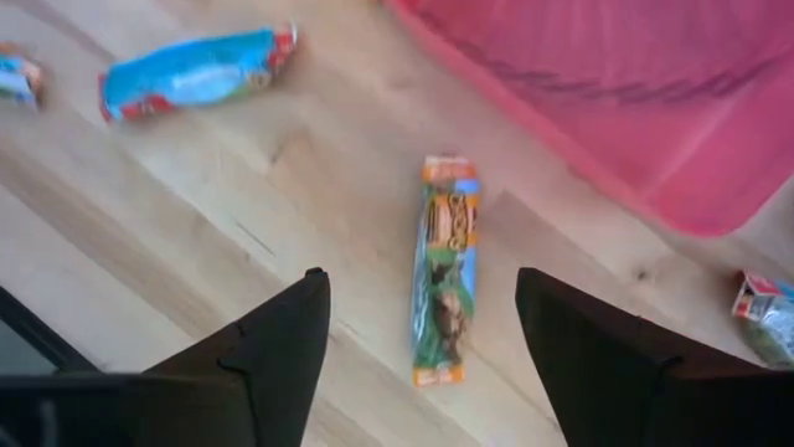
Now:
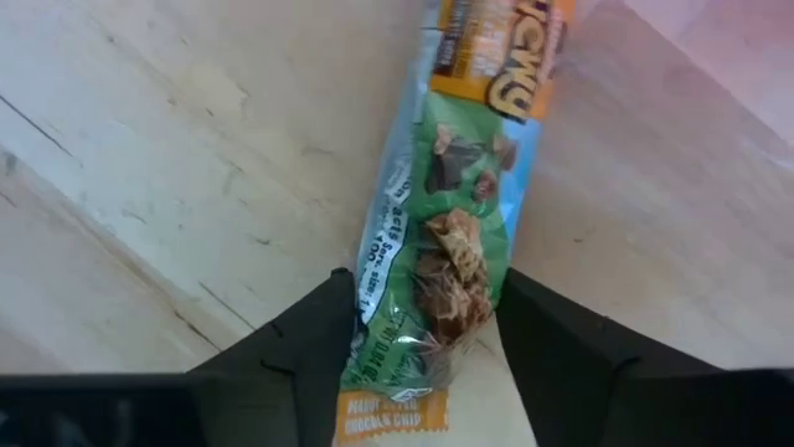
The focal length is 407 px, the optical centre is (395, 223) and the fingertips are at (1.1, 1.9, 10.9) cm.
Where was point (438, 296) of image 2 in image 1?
[445, 323]
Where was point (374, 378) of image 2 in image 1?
[426, 360]
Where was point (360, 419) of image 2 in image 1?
[425, 379]
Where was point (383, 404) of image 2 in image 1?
[434, 372]
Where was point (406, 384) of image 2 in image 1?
[439, 361]
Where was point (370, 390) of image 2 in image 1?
[426, 367]
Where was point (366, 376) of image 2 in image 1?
[423, 360]
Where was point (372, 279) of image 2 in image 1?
[419, 321]
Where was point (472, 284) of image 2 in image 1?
[459, 316]
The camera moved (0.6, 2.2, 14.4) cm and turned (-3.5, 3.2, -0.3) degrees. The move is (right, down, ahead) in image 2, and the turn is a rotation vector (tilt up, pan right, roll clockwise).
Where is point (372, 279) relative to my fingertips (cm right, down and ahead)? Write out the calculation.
Match in image 1: (419, 321)
Lens distortion: small
With the camera's turn undone = (419, 321) rotated by (3.5, -3.2, 0.3) degrees = (396, 295)
Disparity in x = 396 - 372 = 24 px
Pixels from centre = 396 - 395 = 1 px
Depth = (focal length * move right - pixels from centre * move ahead) / disparity = (407 * 0.6 - 1 * 14.4) / 24 = (244.2 - 14.4) / 24 = 229.8 / 24 = 9.6 cm
Right of the camera = (x - centre x) * depth / focal length = (372 - 395) * 9.6 / 407 = -0.5 cm
Down from the camera = (y - centre y) * depth / focal length = (279 - 223) * 9.6 / 407 = 1.3 cm
From the fingertips = (right, down, depth) - fingertips = (-0.5, 1.3, 9.6) - (1.1, 1.9, 10.9) = (-1.6, -0.6, -1.3) cm
Between the fingers? yes
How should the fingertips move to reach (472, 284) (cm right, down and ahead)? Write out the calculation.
Match in image 1: (459, 316)
Lens distortion: small
With the camera's turn undone = (459, 316) rotated by (3.5, -3.2, 0.3) degrees = (435, 290)
Disparity in x = 435 - 472 = -37 px
Pixels from centre = 435 - 395 = 40 px
Depth = (focal length * move right - pixels from centre * move ahead) / disparity = (407 * 0.6 - 40 * 14.4) / (-37) = (244.2 - 576) / (-37) = -331.8 / (-37) = 9.0 cm
Right of the camera = (x - centre x) * depth / focal length = (472 - 395) * 9.0 / 407 = 1.7 cm
Down from the camera = (y - centre y) * depth / focal length = (284 - 223) * 9.0 / 407 = 1.3 cm
From the fingertips = (right, down, depth) - fingertips = (1.7, 1.3, 9.0) - (1.1, 1.9, 10.9) = (0.6, -0.6, -1.9) cm
Between the fingers? maybe
